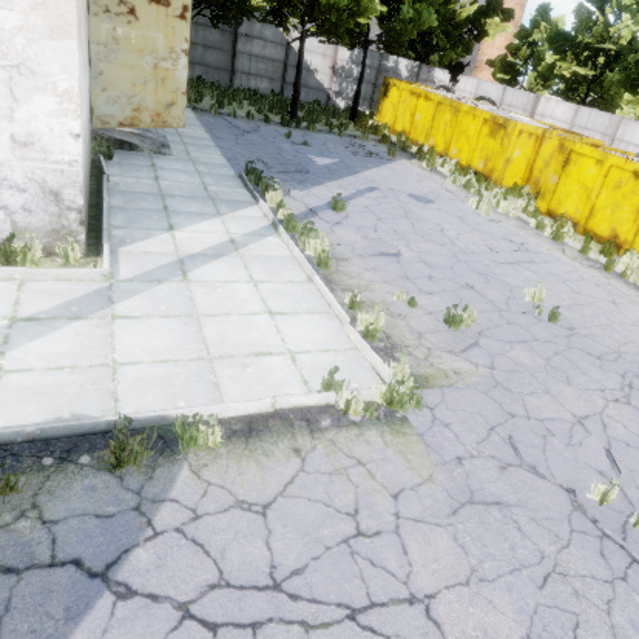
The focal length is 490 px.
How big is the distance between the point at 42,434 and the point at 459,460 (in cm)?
397

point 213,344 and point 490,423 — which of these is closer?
point 490,423

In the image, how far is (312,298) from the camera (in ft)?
26.1

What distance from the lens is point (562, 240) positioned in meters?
13.8

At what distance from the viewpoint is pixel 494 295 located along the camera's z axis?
30.7 feet

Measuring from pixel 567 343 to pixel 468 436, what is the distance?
3736 mm

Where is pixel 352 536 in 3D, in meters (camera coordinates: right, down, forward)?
(0.31, 1.85, 4.27)

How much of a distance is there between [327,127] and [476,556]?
73.7 ft

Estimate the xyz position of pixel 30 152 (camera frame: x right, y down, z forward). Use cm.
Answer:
(-365, -217, 689)

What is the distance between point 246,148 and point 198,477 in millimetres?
13480

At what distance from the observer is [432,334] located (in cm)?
761

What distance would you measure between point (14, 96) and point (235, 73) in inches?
955

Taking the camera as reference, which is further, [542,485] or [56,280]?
[56,280]

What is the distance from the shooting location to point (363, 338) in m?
7.14

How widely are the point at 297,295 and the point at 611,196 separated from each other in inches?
457

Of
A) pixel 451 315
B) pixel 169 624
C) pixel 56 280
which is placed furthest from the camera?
pixel 451 315

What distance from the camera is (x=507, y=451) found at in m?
5.48

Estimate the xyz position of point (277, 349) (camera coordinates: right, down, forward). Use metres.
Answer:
(-0.51, 0.38, 6.55)

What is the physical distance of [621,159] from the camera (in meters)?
13.6

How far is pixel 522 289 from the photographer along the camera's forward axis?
9.98m

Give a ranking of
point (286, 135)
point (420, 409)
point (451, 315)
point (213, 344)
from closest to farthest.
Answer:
point (420, 409) < point (213, 344) < point (451, 315) < point (286, 135)

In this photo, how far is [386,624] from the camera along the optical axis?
12.0 feet

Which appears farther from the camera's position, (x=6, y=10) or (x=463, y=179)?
(x=463, y=179)
